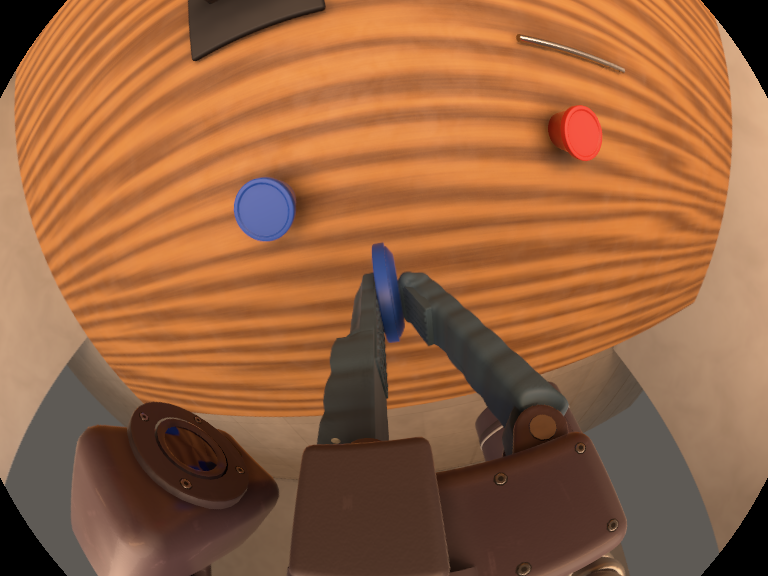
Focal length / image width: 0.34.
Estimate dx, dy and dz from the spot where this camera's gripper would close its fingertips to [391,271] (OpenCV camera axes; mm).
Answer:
(8, -14, -28)

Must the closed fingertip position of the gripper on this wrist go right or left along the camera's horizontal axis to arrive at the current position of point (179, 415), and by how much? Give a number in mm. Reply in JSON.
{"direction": "left", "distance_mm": 64}

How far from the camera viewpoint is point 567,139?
0.718 ft

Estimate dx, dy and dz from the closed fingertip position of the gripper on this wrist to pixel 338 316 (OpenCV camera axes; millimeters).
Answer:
(-68, 42, 196)

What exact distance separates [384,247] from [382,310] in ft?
0.168

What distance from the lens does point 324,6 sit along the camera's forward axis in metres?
0.159

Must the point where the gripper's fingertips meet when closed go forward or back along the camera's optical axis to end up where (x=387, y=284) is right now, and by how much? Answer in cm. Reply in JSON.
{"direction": "back", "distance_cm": 3.6}

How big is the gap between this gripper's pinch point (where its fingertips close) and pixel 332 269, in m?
0.168

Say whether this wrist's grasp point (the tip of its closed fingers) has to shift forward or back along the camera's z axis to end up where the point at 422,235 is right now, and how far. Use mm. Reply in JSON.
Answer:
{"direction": "forward", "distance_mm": 132}

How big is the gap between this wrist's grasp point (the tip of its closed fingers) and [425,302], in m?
0.058

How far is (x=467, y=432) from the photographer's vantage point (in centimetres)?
227.5

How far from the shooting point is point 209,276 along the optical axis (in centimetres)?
34.5

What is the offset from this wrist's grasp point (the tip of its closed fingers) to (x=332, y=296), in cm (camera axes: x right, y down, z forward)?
(-7.4, 1.0, 17.5)

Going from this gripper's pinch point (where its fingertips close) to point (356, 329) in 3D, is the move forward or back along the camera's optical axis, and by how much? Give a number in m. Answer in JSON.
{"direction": "back", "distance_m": 0.065}

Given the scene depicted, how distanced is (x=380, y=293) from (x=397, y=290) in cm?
1.4

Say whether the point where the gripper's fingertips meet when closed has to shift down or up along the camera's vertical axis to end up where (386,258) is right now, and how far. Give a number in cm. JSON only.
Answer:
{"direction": "up", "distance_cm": 2.3}

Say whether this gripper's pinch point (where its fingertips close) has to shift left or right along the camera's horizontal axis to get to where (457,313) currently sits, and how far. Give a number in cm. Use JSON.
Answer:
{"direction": "right", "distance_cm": 4.3}

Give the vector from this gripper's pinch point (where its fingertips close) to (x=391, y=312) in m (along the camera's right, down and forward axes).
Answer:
(0.008, 0.013, -0.034)

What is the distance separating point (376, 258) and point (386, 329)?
0.049 meters

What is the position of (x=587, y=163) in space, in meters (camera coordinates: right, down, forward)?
(0.313, -0.191, 0.276)
